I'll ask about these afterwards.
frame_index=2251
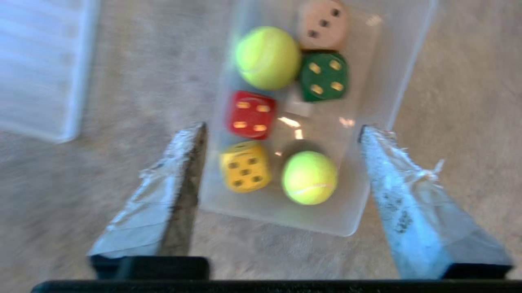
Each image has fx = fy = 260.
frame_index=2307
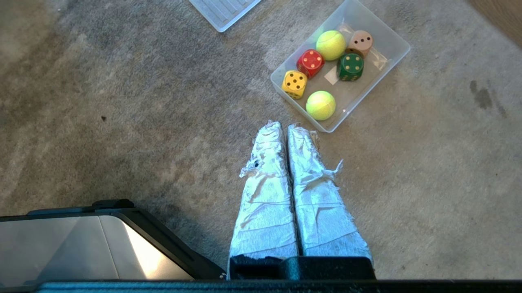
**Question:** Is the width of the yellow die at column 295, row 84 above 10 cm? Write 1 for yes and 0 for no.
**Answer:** 0

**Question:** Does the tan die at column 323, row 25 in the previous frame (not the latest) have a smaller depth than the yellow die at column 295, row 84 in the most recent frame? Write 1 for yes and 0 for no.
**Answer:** 1

